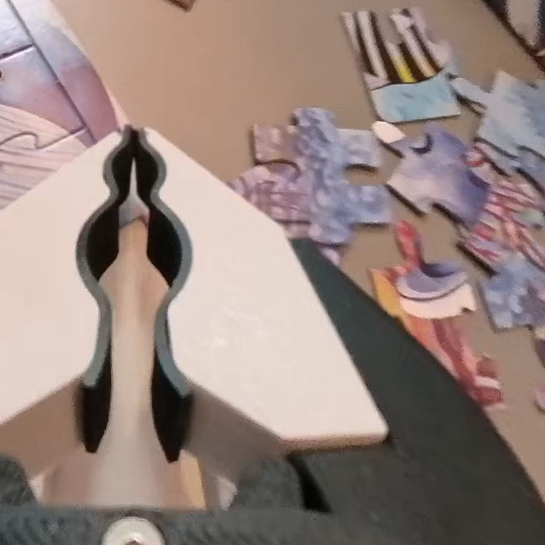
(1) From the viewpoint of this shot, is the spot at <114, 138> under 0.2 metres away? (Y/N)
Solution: Y
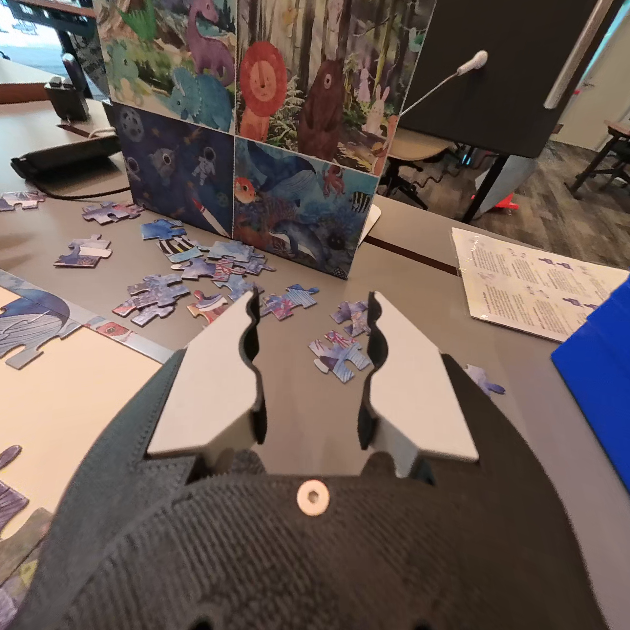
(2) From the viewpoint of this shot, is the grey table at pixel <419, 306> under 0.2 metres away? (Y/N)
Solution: N
